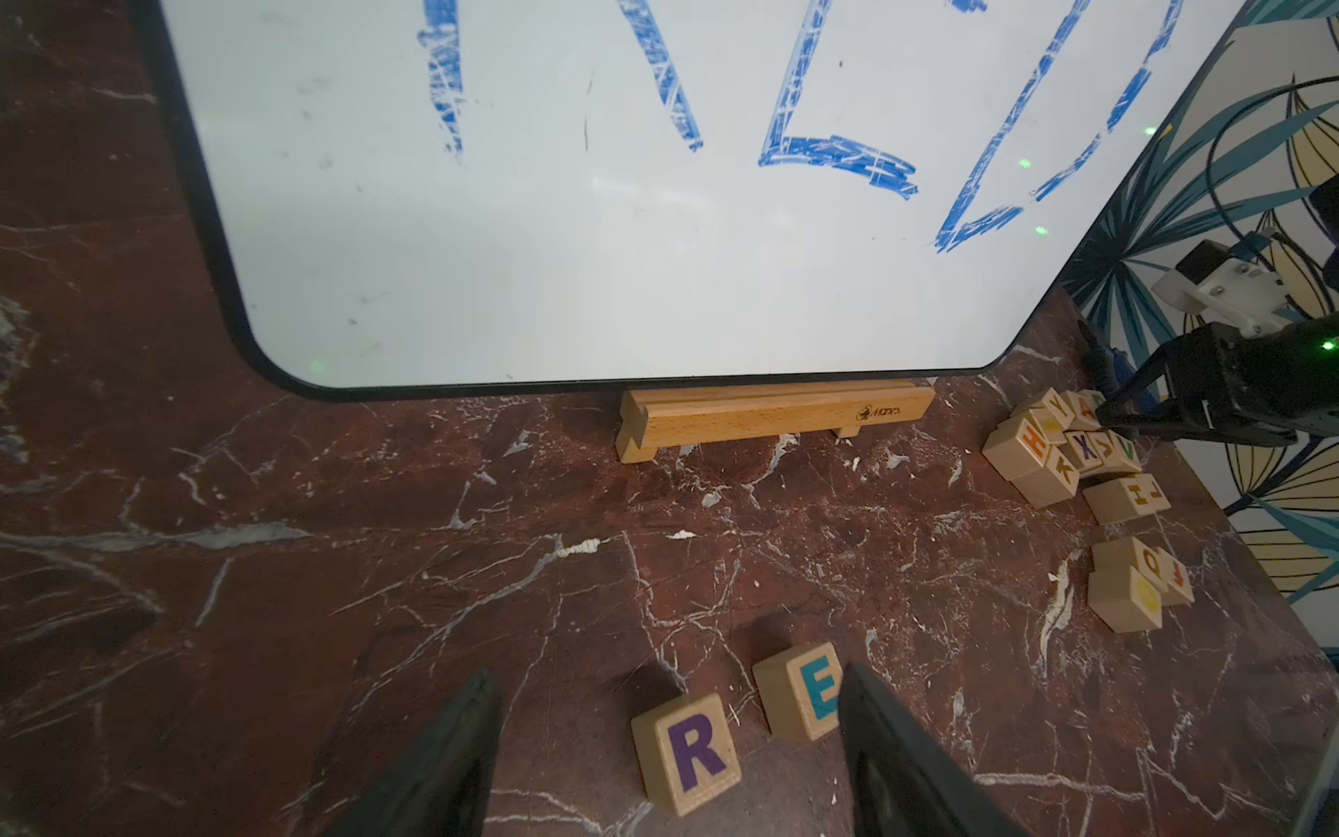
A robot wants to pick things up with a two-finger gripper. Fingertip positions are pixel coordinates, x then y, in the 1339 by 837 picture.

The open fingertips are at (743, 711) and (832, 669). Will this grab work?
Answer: Yes

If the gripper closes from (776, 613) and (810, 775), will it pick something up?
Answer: Yes

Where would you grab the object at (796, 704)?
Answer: [[782, 623], [800, 767]]

